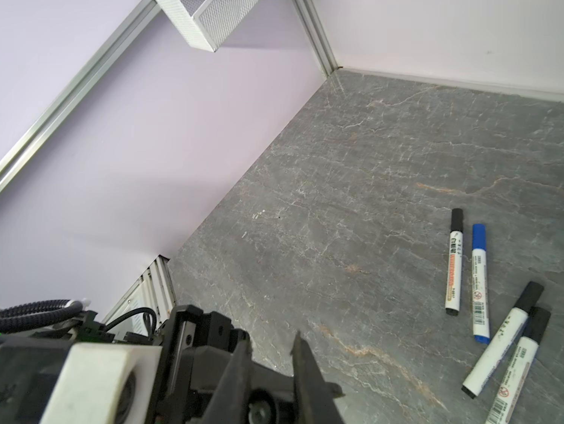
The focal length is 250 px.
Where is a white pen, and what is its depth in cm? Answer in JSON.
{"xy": [513, 323], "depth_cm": 27.4}
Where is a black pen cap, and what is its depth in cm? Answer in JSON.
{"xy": [456, 225], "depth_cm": 35.0}
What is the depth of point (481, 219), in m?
0.347
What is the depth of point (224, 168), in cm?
71.7
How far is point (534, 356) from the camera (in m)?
0.263
